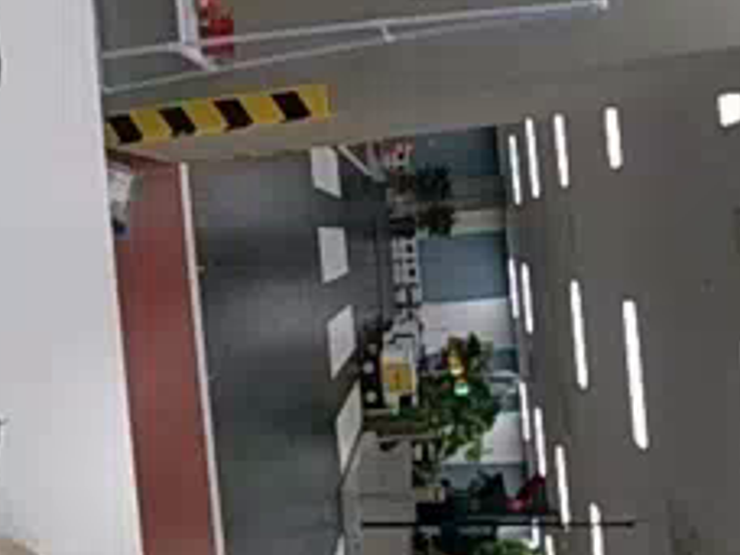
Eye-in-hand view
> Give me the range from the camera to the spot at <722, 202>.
14.2ft
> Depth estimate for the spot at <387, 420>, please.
30.1ft
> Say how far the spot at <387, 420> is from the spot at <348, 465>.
6.0ft
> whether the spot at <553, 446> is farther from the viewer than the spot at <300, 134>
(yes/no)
yes
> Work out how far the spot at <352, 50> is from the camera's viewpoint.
7.0ft
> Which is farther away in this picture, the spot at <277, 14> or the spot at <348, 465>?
the spot at <348, 465>
